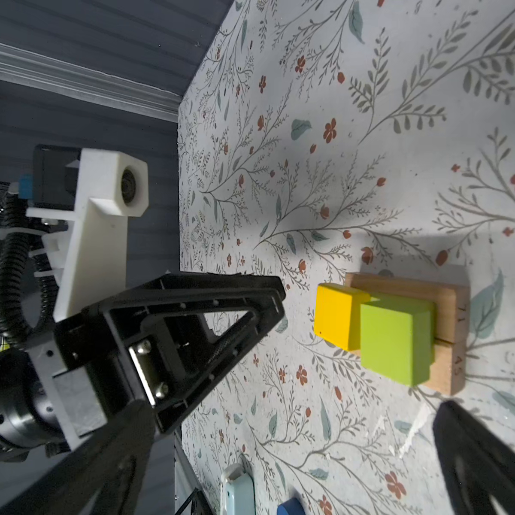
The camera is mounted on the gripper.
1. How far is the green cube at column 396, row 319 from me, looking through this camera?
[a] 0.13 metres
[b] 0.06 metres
a
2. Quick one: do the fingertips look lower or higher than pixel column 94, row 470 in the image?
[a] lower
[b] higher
b
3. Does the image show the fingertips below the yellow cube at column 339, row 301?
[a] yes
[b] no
a
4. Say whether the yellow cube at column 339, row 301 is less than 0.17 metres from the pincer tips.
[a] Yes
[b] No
a
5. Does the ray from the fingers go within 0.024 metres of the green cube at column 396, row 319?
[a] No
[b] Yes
a
